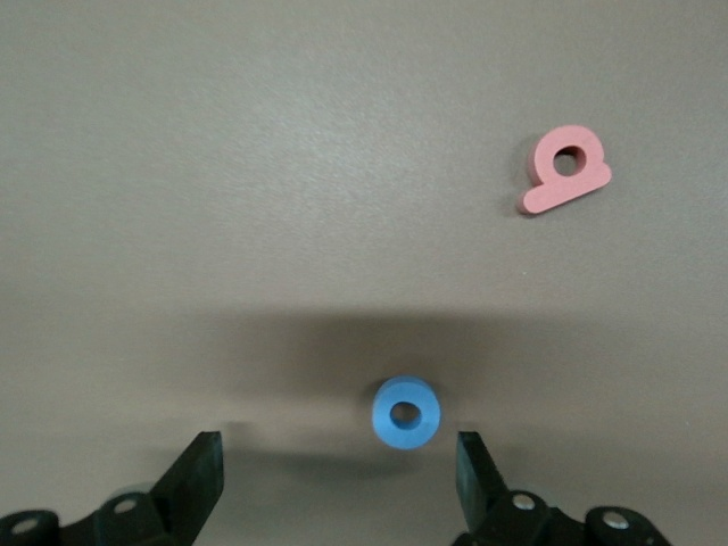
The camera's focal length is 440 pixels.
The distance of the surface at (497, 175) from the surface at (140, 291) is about 14 cm.
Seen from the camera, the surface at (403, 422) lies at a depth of 16 cm.
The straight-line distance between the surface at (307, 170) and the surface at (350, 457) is 11 cm.
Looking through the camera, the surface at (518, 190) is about 16 cm away.
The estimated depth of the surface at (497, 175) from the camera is 16 cm.
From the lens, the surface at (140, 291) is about 16 cm away.
